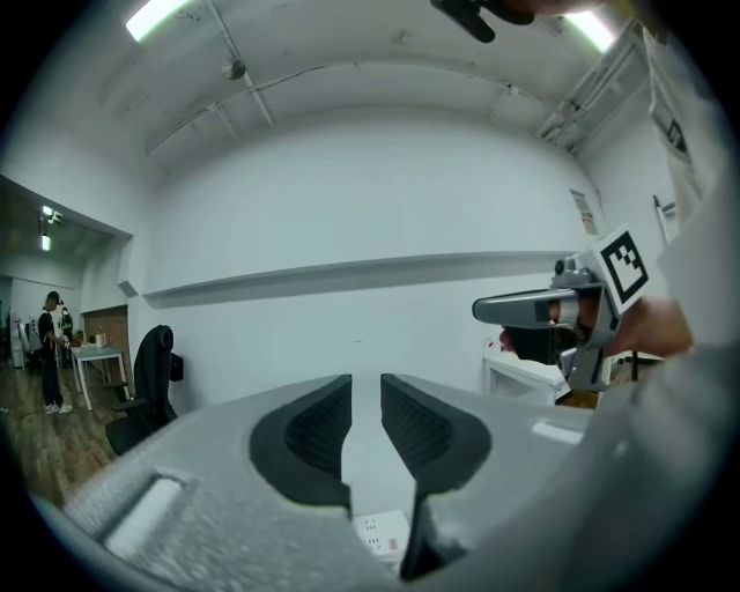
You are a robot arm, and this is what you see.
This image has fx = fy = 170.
Is distance camera to the wall at x=383, y=208 smaller than 60 centimeters? Yes or no? No.
quick q: the point at x=368, y=347 under 90 centimeters from the cam? Yes or no? No.
Camera-to-point at x=370, y=179 range? Around 110.9 centimeters.
From the camera, how far is the point at x=335, y=349? Around 114.2 centimeters.
Is the point at x=527, y=296 nearer the camera than the point at x=238, y=246 is? Yes or no? Yes.
Estimate, in the real 3D scene, the distance from the wall at x=383, y=208 to the point at x=238, y=246. Around 107.0 centimeters.
I'd like the distance from the camera to the point at x=360, y=167. Around 112.6 centimeters.
